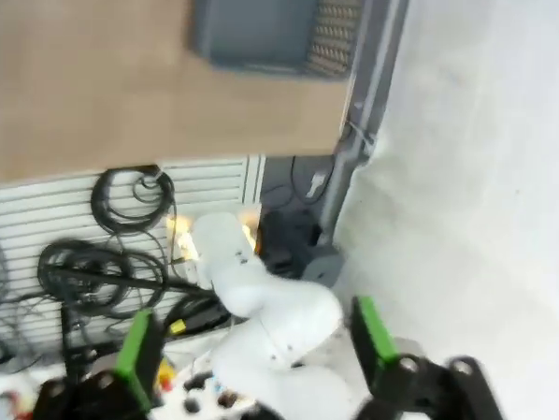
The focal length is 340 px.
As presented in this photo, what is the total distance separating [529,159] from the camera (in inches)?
43.57

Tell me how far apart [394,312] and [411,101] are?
1179 millimetres

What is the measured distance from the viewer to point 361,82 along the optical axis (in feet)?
5.60

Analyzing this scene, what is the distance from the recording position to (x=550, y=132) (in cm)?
100.8

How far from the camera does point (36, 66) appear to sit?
351 millimetres

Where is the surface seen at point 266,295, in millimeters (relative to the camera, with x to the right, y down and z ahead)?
(-23, 154, 602)

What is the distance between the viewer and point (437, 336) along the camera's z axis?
1566 millimetres

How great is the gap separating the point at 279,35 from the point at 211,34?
11.2 centimetres

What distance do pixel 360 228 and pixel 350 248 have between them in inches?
6.79

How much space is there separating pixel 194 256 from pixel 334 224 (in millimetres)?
1520

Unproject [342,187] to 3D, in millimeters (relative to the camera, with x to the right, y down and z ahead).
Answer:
(380, -136, 2018)

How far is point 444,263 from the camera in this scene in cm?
151.4

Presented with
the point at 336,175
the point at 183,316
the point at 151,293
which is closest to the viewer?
the point at 151,293

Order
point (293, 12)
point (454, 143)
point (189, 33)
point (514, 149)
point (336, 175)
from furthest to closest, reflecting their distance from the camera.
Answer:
point (336, 175) → point (454, 143) → point (514, 149) → point (293, 12) → point (189, 33)

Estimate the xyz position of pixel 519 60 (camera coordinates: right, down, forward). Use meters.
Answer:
(1.001, -0.635, 1.061)

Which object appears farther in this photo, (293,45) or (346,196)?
(346,196)

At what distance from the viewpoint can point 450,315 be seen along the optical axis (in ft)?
4.93

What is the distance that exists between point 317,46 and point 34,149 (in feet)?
1.56

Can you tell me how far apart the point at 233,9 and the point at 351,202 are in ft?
5.45

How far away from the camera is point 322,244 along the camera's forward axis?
1.94 meters

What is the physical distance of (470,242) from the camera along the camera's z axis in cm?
138.6

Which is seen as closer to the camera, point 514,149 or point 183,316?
point 183,316

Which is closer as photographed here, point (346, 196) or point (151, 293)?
point (151, 293)
